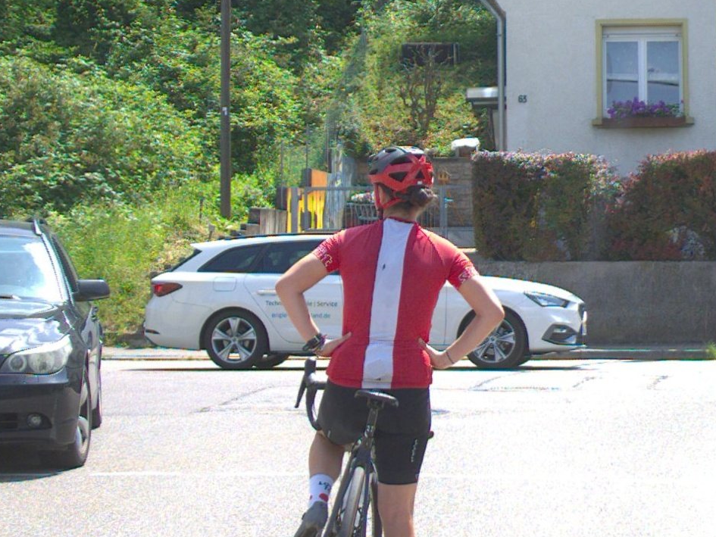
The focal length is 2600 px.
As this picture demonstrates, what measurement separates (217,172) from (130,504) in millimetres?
36088

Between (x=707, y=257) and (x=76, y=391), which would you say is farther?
(x=707, y=257)

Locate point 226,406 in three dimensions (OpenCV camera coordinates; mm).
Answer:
(-1029, 1071, 20366)

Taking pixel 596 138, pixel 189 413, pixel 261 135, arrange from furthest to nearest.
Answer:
pixel 261 135
pixel 596 138
pixel 189 413

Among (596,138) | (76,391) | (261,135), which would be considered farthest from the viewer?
(261,135)

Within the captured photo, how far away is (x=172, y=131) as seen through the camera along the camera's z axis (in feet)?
138

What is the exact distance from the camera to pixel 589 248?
1328 inches

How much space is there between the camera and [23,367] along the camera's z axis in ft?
49.4

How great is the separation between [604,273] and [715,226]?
157 cm

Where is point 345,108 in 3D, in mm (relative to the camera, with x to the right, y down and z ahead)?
(-277, -3633, 59319)

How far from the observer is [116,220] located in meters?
37.4

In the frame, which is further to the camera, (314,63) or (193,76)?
(314,63)

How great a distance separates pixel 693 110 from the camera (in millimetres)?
38520

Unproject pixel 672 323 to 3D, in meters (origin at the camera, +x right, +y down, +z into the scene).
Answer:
(4.06, 0.70, 33.39)

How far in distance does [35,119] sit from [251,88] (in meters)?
5.15

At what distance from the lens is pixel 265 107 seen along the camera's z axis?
5150 cm

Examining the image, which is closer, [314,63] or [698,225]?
[698,225]

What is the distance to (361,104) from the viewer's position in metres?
53.9

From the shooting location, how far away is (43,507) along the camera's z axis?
13355 millimetres

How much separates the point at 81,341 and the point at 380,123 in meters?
39.3

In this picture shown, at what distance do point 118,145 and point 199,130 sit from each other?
7.45 metres

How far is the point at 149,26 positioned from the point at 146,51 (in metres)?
4.73

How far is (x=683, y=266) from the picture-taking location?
33.5 meters
